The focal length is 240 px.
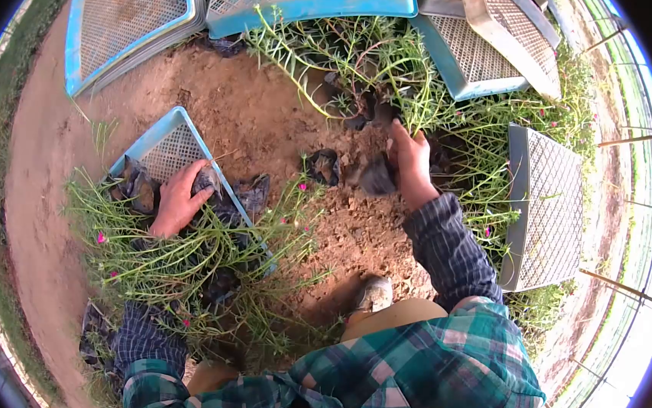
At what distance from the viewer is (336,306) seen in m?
0.564

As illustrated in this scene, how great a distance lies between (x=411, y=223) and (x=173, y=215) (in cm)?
40.2

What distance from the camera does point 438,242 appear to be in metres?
0.336

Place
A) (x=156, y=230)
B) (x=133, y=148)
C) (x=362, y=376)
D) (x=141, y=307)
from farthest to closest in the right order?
(x=133, y=148) > (x=156, y=230) > (x=141, y=307) > (x=362, y=376)

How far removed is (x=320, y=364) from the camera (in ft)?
0.725

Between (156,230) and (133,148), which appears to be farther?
(133,148)

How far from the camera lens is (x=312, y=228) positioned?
0.532 metres

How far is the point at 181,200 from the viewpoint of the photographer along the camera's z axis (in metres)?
0.362

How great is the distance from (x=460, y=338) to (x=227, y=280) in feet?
1.517

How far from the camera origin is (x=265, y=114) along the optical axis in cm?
49.0

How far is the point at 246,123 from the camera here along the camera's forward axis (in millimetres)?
485

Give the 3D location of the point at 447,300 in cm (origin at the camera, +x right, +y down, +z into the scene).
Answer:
(19.0, 14.7, 31.0)

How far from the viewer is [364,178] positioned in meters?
0.426

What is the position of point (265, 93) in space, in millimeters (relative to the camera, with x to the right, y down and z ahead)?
(-135, -252, 482)

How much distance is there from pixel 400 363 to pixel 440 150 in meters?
0.492

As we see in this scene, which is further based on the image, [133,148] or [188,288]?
[133,148]

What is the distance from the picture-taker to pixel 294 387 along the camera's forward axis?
0.181 metres

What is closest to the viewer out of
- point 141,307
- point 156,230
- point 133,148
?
point 141,307

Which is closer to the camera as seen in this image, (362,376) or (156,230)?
(362,376)

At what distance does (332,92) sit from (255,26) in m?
0.222

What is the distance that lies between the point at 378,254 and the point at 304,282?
0.634ft

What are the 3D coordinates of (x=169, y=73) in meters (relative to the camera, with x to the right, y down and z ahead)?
(-0.388, -0.335, 0.430)

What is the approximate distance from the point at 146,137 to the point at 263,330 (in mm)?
481
